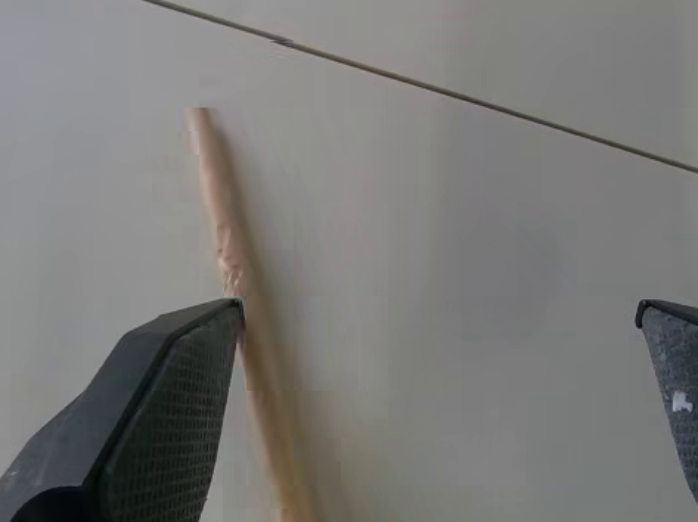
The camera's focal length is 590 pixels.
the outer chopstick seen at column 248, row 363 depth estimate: 12cm
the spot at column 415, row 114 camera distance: 14cm
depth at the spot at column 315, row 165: 13cm
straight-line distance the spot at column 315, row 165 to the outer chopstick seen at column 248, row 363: 5cm
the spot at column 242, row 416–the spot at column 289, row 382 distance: 1cm
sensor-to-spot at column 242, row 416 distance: 11cm
